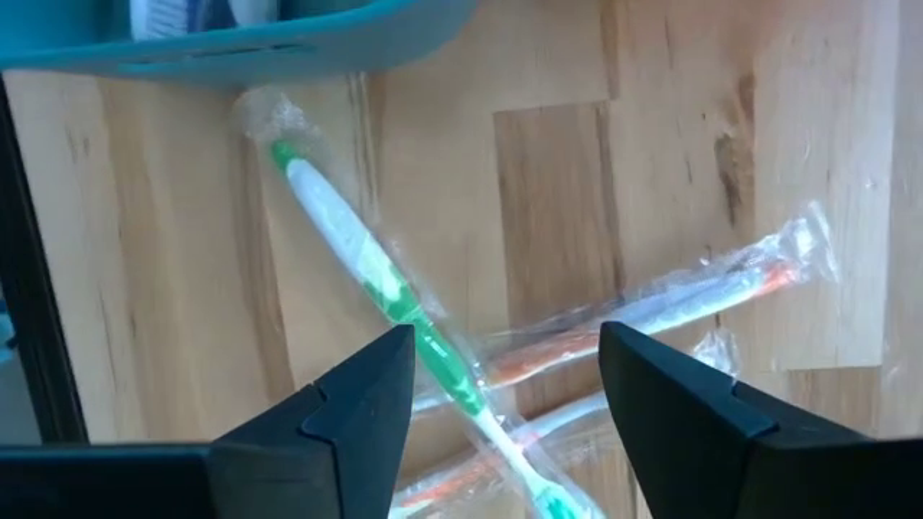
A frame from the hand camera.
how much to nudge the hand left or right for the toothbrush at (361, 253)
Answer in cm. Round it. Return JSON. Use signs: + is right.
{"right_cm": -5}
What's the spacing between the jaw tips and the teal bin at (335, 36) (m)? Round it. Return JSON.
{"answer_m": 0.08}
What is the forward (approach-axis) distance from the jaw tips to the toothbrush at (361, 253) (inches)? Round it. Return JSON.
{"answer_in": 2}
